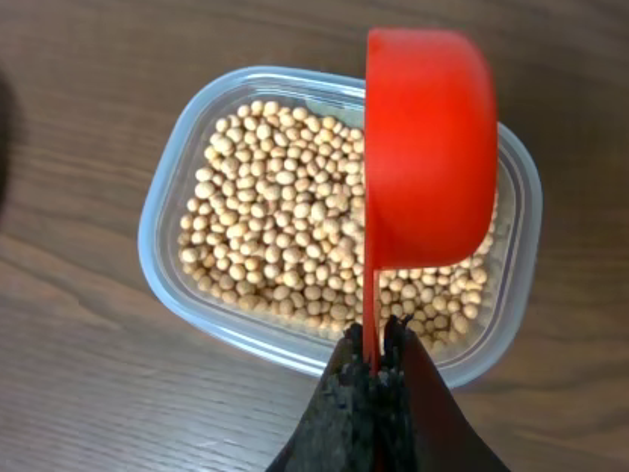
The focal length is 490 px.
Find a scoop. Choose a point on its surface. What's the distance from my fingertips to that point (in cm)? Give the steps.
Where the fingertips would meet: pixel (363, 377), depth ≈ 9.5 cm
Scoop: pixel (431, 103), depth ≈ 10.0 cm
Ahead = object depth - fingertip depth = 10.0 - 9.5 = 0.5 cm
Right of the fingertips ≈ 1.4 cm
Down from the fingertips ≈ -5.4 cm
Total distance = sqrt(ahead^2 + right^2 + down^2) = sqrt(0.5^2 + 1.4^2 + (-5.4)^2) = 5.6 cm
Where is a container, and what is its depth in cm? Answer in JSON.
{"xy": [275, 341], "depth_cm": 18.9}
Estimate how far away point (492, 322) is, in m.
0.19
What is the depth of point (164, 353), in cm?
26.5
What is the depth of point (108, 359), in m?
0.27
